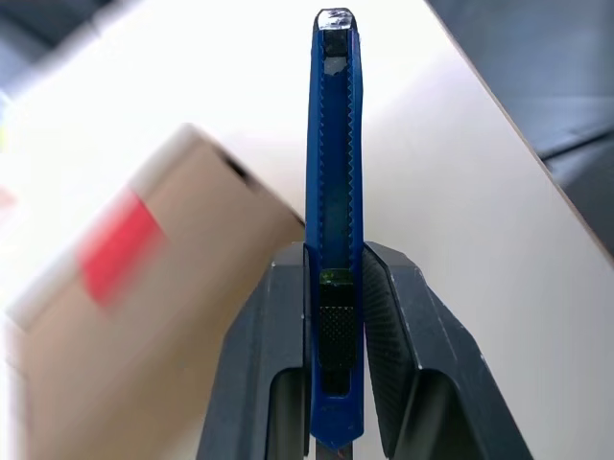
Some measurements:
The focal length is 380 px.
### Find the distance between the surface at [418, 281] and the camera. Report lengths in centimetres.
Approximately 7.2 cm.

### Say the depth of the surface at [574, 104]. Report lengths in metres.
Approximately 0.834 m.

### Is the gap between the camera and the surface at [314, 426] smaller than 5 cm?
no

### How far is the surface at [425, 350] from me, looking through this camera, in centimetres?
Estimated at 5.9 cm.

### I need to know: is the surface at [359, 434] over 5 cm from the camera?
yes

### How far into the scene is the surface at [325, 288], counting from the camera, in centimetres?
I'd estimate 9.0 cm.

